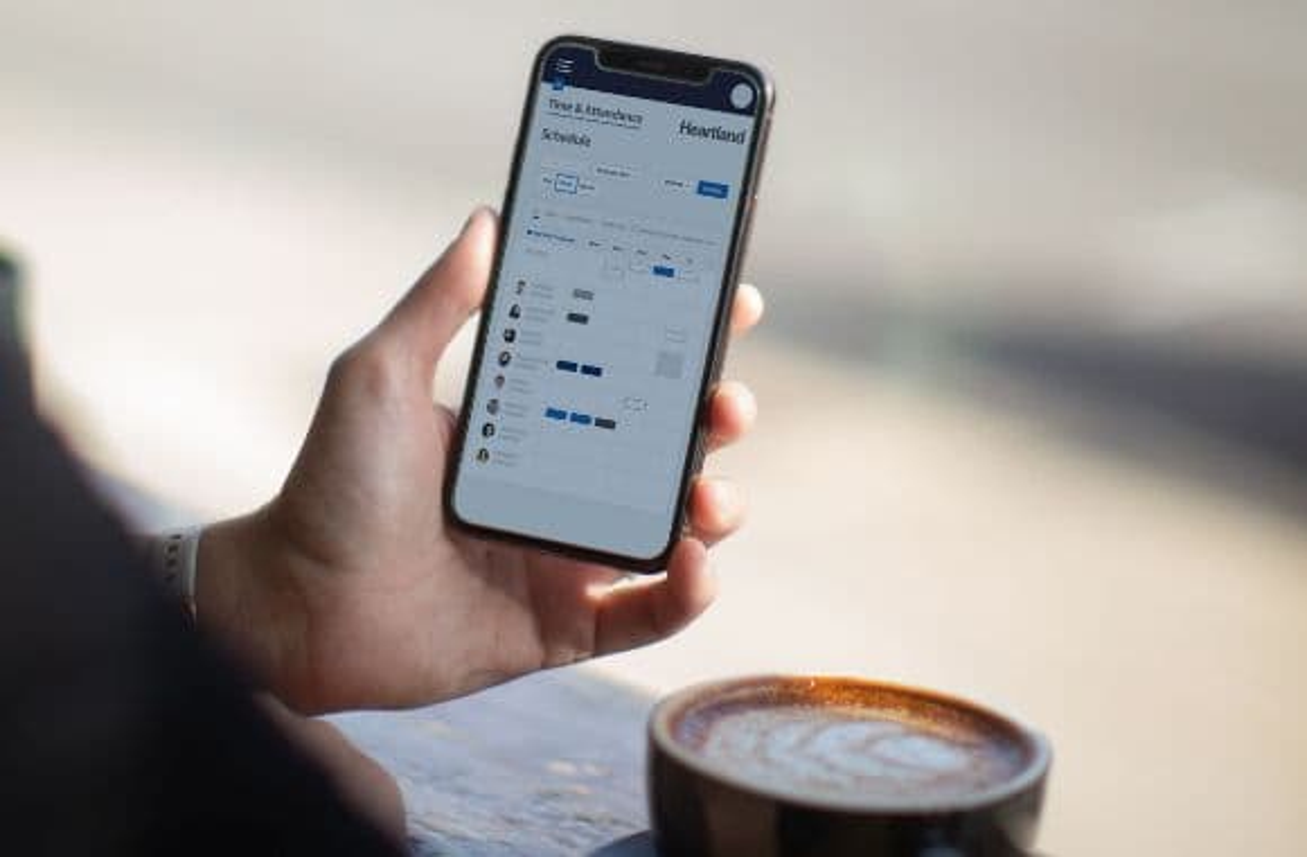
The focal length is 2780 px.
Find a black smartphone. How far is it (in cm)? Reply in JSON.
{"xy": [607, 298], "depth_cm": 78.3}
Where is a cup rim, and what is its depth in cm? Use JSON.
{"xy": [834, 799], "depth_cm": 59.5}
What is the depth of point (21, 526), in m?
0.470
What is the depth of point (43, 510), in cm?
47.1
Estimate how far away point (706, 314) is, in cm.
77.7
